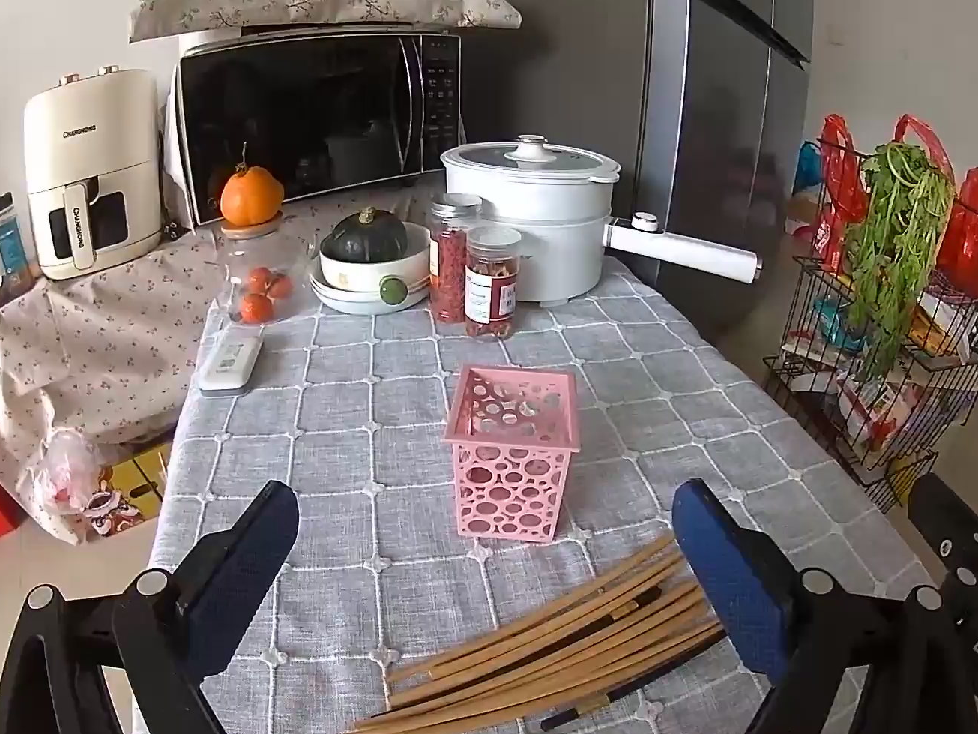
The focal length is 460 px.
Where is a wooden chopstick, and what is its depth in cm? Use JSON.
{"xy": [660, 543], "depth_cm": 30.0}
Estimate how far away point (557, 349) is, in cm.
51.5
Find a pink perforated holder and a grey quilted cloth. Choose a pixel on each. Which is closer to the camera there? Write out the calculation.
Pink perforated holder: pixel (510, 485), depth ≈ 27.7 cm
Grey quilted cloth: pixel (344, 411), depth ≈ 42.0 cm
Comparison: 27.7 < 42.0
Closer to the camera: pink perforated holder
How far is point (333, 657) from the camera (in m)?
0.227
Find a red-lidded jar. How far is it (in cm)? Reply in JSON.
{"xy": [456, 211], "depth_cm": 48.5}
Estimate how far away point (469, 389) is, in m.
0.307
